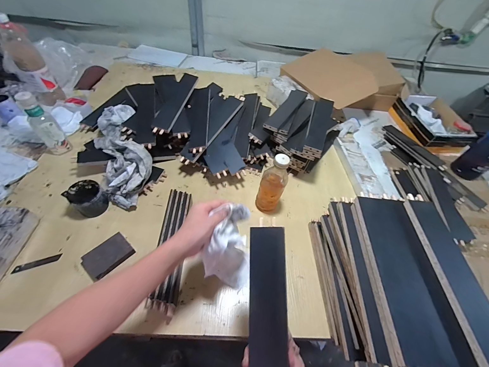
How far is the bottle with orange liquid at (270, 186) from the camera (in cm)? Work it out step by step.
Edge pixels: (284, 154), (263, 212)
True size ≈ 17.5 cm
Apparent size = √((284 − 263)² + (212 − 154)²) = 62 px
Focal length ≈ 220 px
Distance from the camera = focal length × true size / apparent size = 220 × 17.5 / 62 = 62.1 cm
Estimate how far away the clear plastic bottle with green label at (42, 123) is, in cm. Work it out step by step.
Edge pixels: (19, 92), (65, 153)
True size ≈ 22.6 cm
Apparent size = √((65 − 19)² + (153 − 92)²) = 76 px
Distance from the camera = focal length × true size / apparent size = 220 × 22.6 / 76 = 65.4 cm
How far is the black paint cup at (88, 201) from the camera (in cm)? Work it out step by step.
Edge pixels: (73, 183), (102, 213)
True size ≈ 11.5 cm
Apparent size = √((102 − 73)² + (213 − 183)²) = 42 px
Distance from the camera = focal length × true size / apparent size = 220 × 11.5 / 42 = 60.2 cm
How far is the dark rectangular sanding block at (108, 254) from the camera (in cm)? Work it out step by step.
Edge pixels: (85, 271), (127, 241)
True size ≈ 12.8 cm
Apparent size = √((127 − 85)² + (271 − 241)²) = 52 px
Distance from the camera = focal length × true size / apparent size = 220 × 12.8 / 52 = 54.2 cm
